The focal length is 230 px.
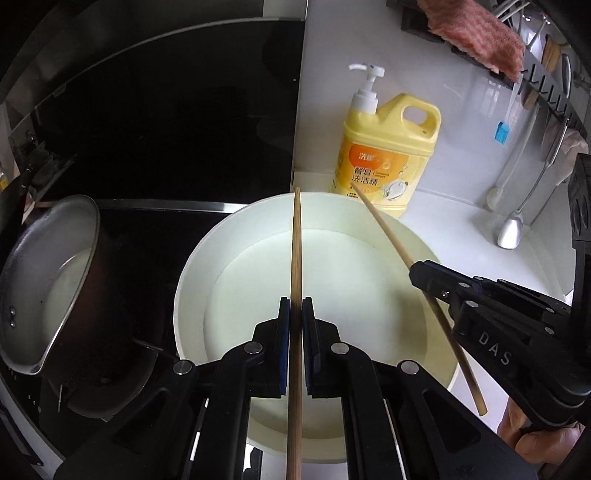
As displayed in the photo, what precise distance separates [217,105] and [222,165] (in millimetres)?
95

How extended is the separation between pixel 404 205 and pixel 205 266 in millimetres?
318

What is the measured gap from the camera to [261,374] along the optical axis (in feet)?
0.220

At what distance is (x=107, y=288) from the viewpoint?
132mm

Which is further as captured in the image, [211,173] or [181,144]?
[211,173]

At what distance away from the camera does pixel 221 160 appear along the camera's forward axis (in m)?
0.300

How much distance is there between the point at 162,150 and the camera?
0.282 meters

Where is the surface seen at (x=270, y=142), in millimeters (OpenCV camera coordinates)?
(-33, -140, 278)

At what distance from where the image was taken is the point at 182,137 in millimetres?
269

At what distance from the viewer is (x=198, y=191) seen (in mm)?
341

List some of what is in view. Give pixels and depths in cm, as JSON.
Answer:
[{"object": "white bowl", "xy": [192, 266], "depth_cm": 20.2}]

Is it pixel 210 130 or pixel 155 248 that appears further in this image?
pixel 155 248

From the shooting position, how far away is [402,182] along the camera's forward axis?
303 mm

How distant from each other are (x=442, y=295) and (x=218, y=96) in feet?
1.009

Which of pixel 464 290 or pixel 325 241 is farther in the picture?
pixel 325 241

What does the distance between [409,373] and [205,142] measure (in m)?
0.332

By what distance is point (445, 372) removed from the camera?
0.523 feet

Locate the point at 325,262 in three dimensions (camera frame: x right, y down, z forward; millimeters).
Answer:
(38, 19, 283)
